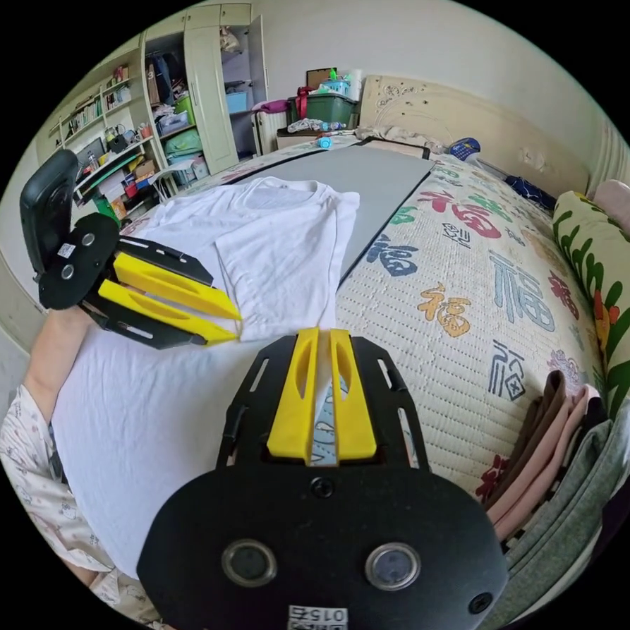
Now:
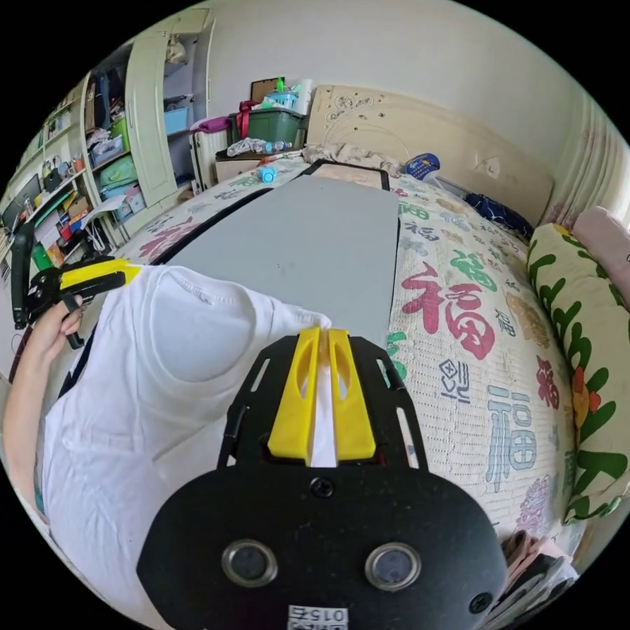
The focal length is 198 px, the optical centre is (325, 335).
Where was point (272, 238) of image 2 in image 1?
[327, 168]
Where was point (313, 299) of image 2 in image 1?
[351, 187]
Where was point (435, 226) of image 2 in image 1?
[463, 181]
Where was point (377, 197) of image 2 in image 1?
[416, 161]
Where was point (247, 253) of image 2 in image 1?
[308, 172]
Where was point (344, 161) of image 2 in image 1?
[392, 139]
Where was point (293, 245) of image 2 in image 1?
[341, 170]
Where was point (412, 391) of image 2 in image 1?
[417, 228]
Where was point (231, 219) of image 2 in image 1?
[295, 161]
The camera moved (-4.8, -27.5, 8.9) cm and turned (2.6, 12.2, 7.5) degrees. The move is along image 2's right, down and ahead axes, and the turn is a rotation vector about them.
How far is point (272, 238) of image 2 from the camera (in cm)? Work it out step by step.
Same point in image 1: (327, 168)
Lens distortion: too large to triangulate
Depth ≈ 41.9 cm
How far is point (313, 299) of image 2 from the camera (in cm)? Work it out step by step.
Same point in image 1: (351, 187)
Lens distortion: too large to triangulate
Depth ≈ 32.3 cm
